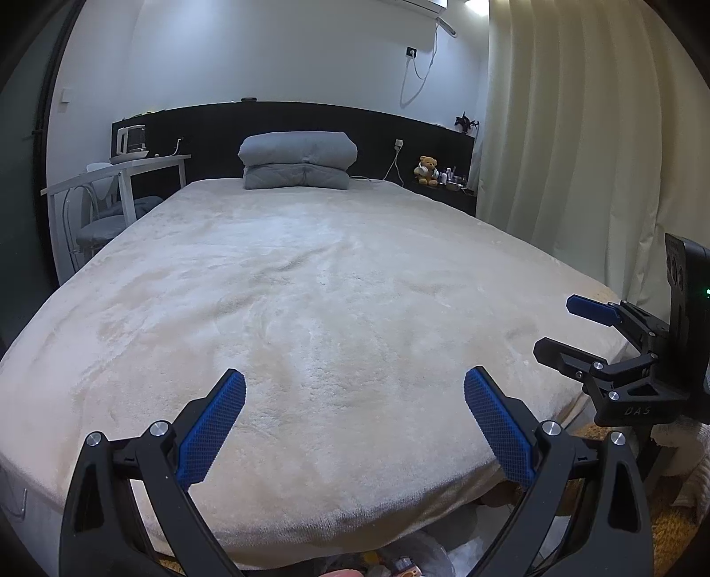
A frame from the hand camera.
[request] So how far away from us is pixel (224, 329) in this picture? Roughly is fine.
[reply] 1 ft.
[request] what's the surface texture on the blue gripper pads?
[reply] The blue pads have a fine, dotted grid-like texture.
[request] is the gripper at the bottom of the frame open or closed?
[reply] Open, jaws wide apart
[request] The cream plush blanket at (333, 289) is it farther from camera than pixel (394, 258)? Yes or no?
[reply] No.
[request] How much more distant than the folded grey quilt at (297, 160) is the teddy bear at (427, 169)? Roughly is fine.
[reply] 2 ft.
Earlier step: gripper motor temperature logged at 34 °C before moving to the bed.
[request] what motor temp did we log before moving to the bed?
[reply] The logged motor temperature was 34 °C.
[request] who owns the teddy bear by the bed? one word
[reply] Unknown
